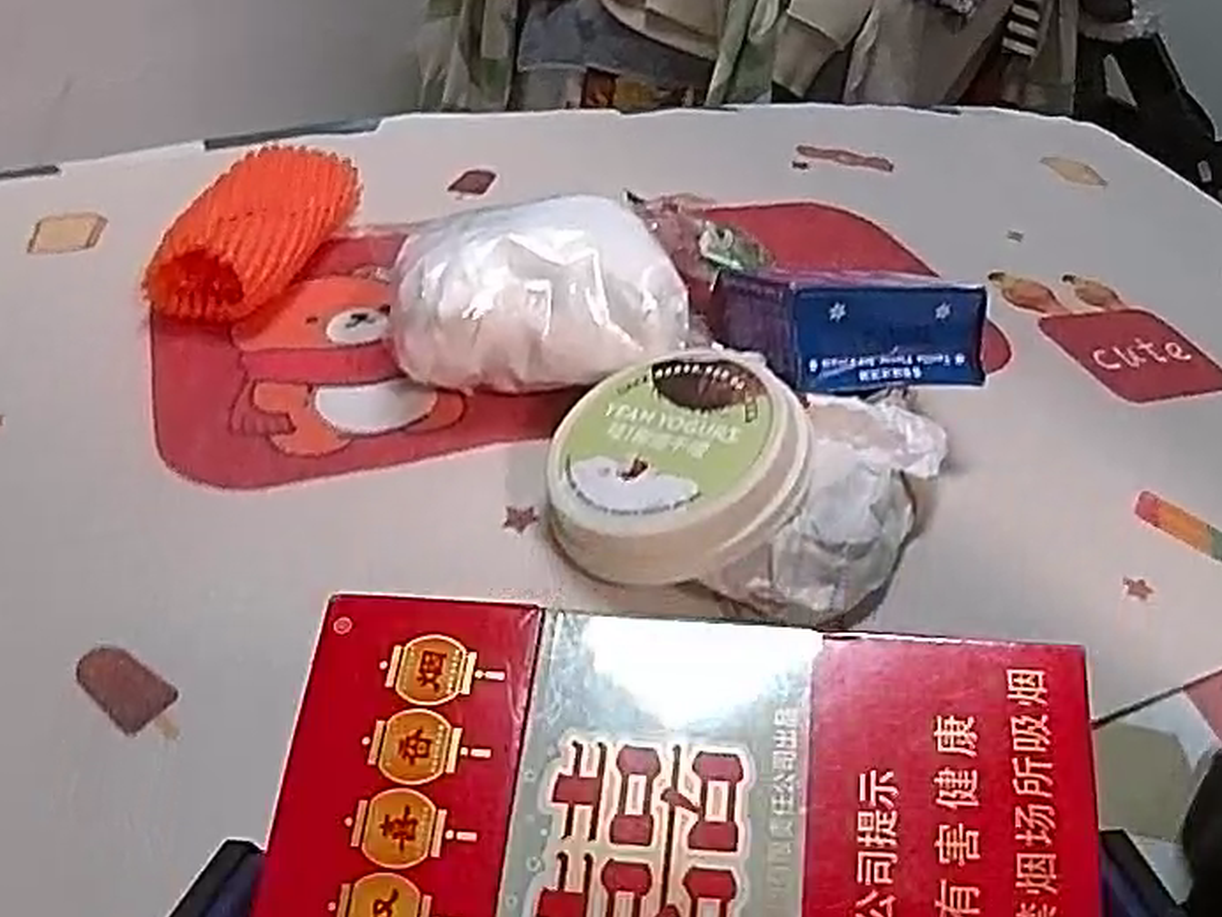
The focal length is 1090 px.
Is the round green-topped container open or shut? Shut, tilted on its side
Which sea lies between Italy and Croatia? The Adriatic Sea lies between Italy and Croatia.
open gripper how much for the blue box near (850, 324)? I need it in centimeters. 4.3
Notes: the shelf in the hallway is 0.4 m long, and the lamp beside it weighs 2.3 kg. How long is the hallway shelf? The hallway shelf is 0.4 m long.
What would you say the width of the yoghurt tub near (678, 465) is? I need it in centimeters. 8.4
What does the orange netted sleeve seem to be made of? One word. Foam
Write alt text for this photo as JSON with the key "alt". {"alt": "A red cigarette carton held near a pale table with a yoghurt tub, a blue box, plastic-wrapped items and an orange mesh sleeve"}
